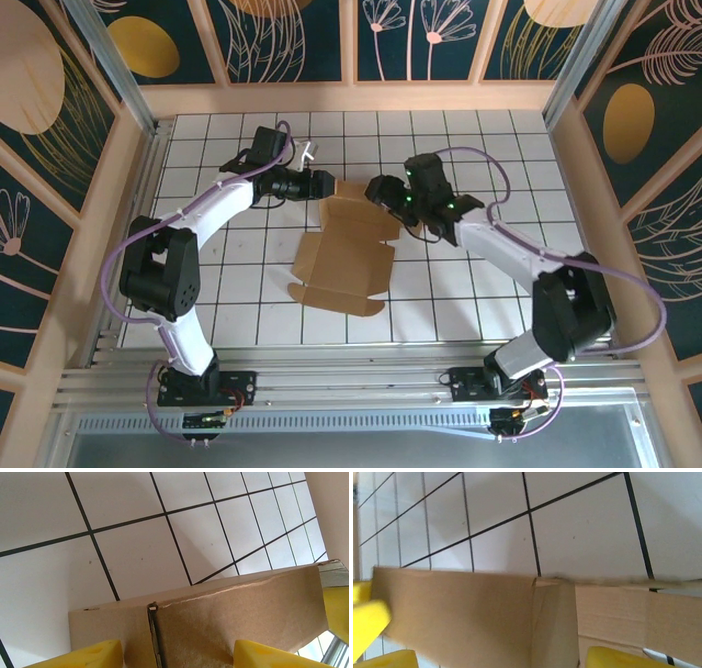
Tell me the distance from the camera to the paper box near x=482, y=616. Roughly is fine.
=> about 0.10 meters
